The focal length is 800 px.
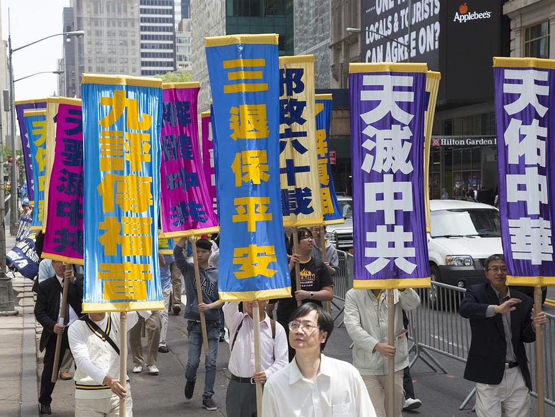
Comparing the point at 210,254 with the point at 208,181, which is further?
the point at 208,181

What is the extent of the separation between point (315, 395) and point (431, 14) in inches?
1617

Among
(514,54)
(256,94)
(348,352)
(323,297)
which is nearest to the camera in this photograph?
(256,94)

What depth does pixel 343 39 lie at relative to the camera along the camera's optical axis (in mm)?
58529

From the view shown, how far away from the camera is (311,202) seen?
28.9 feet

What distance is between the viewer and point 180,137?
9.14m

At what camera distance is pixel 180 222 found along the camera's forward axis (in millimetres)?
9391

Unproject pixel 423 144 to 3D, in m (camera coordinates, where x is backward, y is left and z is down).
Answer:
(-6.64, -1.22, -0.54)

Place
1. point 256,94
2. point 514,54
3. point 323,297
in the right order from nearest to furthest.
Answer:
point 256,94 < point 323,297 < point 514,54

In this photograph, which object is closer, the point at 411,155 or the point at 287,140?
the point at 411,155

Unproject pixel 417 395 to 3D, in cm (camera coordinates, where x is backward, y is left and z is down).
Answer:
(-930, -164, 218)

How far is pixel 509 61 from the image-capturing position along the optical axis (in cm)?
666

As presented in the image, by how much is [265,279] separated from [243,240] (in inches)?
13.4

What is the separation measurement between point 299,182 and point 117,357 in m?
3.24

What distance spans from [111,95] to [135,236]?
44.4 inches

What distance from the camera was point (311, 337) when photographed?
13.5 ft

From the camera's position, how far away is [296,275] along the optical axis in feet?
28.6

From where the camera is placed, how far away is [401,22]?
4584 cm

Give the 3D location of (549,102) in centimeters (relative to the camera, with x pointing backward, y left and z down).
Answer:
(-676, -231, -90)

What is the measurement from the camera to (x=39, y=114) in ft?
40.0

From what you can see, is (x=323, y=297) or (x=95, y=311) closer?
(x=95, y=311)

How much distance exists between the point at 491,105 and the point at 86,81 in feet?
125

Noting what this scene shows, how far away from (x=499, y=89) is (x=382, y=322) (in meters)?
2.20
